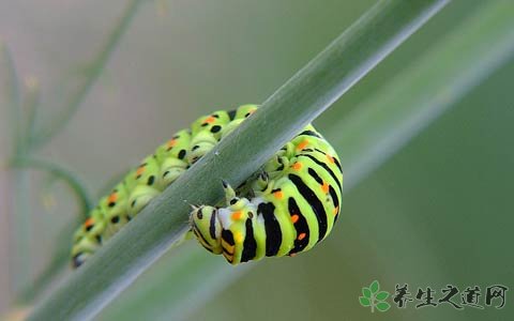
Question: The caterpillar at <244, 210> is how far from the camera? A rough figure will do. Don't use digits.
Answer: eleven centimetres

